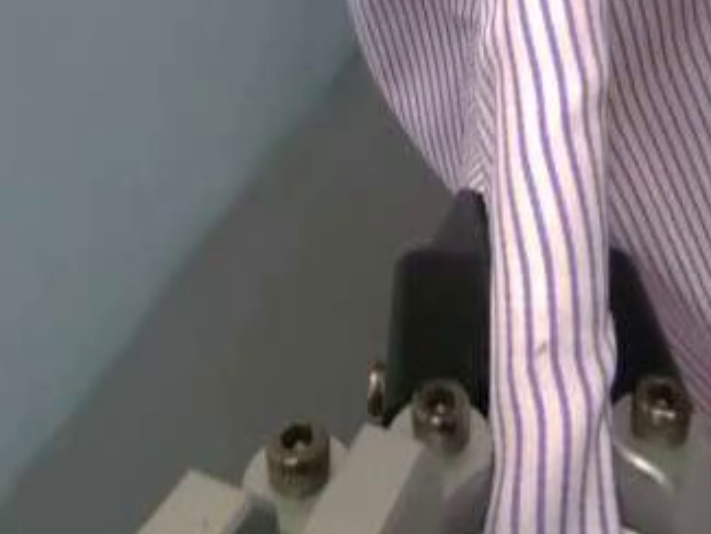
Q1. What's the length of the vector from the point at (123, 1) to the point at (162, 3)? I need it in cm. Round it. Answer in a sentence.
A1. Measured point to point, the point at (123, 1) and the point at (162, 3) are 4 centimetres apart.

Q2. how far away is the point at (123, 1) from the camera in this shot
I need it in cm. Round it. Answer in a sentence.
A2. The point at (123, 1) has a depth from the camera of 65 centimetres.

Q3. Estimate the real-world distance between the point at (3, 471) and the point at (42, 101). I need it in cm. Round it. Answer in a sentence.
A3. The vector from the point at (3, 471) to the point at (42, 101) has a length of 24 centimetres.

